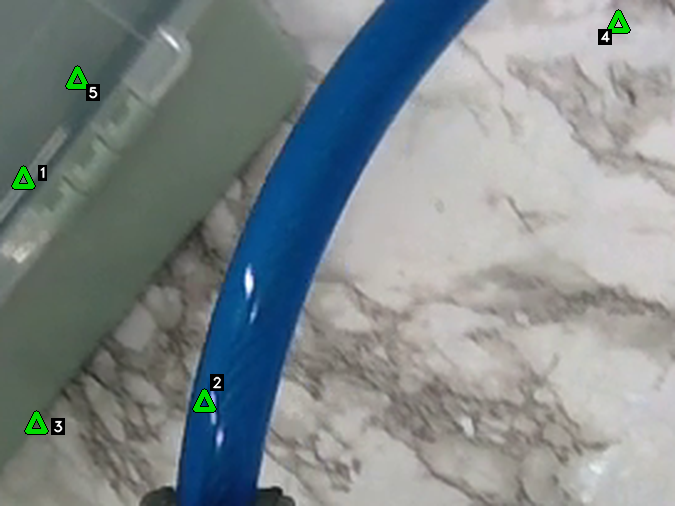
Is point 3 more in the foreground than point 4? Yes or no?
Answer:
No.
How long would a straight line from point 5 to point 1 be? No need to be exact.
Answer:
4 centimeters.
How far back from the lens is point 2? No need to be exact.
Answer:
13 centimeters.
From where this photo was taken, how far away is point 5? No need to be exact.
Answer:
35 centimeters.
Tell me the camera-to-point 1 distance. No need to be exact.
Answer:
36 centimeters.
